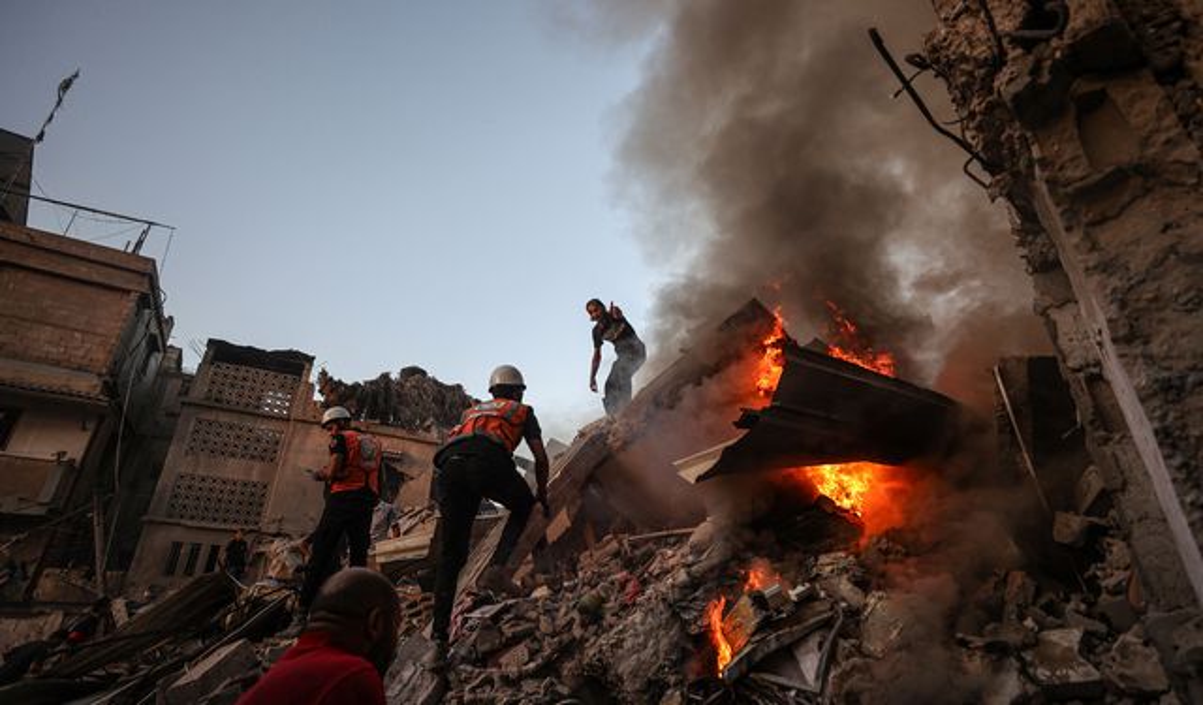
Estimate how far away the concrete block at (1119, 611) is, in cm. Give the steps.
Opposite edges: (1101, 595), (1130, 629)
True size ≈ 23.8 cm
Size in pixels = √((1130 - 1101)² + (629 - 595)²) = 45 px
Focal length ≈ 550 px
Distance = focal length · true size / size in pixels = 550 · 23.8 / 45 = 290.9 cm
